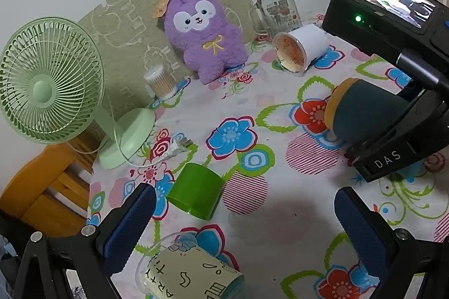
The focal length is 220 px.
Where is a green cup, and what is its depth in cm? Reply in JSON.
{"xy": [196, 191], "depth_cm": 20.5}
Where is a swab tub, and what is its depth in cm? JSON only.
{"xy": [161, 82], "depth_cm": 45.8}
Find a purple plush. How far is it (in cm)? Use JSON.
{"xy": [207, 33], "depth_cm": 39.9}
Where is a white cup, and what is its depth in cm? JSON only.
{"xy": [298, 47], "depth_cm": 32.2}
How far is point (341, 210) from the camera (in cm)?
9.9
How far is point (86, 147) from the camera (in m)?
0.442
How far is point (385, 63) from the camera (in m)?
0.279
